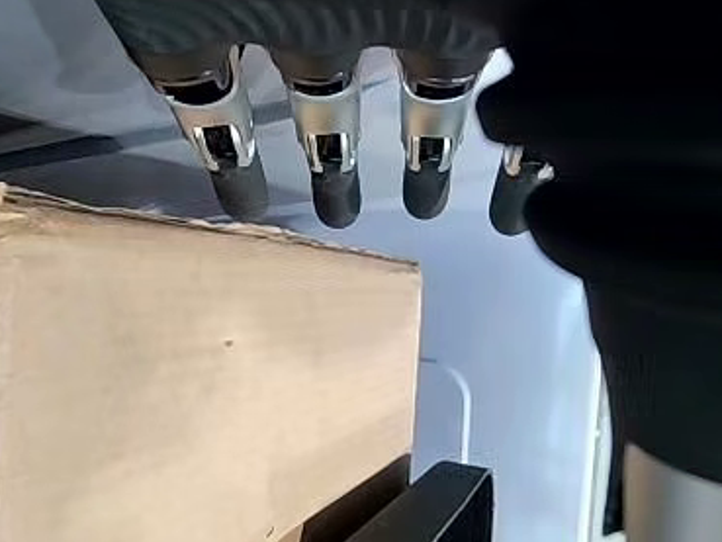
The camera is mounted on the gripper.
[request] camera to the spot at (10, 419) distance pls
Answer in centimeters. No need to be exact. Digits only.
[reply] 13
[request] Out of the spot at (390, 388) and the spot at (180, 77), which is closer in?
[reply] spot at (180, 77)
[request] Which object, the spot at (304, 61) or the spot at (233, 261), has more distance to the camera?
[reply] spot at (233, 261)
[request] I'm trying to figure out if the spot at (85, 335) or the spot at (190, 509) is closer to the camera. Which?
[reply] spot at (85, 335)
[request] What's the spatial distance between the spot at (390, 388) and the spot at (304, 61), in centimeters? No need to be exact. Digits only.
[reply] 21
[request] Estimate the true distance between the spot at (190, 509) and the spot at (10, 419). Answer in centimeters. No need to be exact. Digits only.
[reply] 7
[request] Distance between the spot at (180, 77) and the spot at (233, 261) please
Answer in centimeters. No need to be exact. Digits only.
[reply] 8
